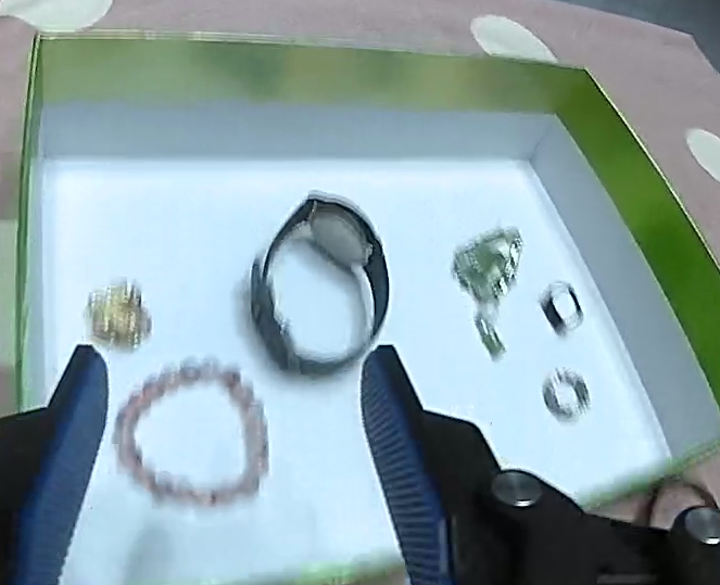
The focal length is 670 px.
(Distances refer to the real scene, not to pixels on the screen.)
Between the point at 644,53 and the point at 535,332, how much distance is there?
1.196 ft

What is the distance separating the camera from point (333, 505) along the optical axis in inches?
9.20

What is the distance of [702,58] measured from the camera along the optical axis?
592 millimetres

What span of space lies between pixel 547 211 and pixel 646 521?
176 mm

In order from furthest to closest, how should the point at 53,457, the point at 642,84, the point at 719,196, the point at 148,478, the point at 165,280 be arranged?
the point at 642,84
the point at 719,196
the point at 165,280
the point at 148,478
the point at 53,457

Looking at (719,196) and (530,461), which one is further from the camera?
(719,196)

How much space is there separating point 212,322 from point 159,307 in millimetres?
22

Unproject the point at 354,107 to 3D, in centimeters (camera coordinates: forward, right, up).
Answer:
(30.2, -0.1, 8.5)

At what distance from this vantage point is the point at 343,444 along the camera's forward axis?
0.815 feet

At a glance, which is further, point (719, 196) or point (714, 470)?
point (719, 196)

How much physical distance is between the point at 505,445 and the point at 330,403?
7.7cm

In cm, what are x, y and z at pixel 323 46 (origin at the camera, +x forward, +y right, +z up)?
(26.6, -1.4, 10.3)

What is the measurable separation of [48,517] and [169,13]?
349 millimetres

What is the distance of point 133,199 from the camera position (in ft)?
0.909

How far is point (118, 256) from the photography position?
0.260 meters

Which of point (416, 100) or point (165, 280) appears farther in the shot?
point (416, 100)

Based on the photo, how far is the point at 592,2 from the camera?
1.682m

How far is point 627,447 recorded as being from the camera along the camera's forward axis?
11.41 inches

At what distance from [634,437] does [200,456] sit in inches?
7.81

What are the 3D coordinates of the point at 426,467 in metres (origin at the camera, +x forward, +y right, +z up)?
(0.090, 0.010, -0.024)

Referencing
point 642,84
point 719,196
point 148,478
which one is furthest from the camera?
point 642,84

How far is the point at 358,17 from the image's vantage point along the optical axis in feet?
1.356

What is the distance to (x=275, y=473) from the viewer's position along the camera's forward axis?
0.233m
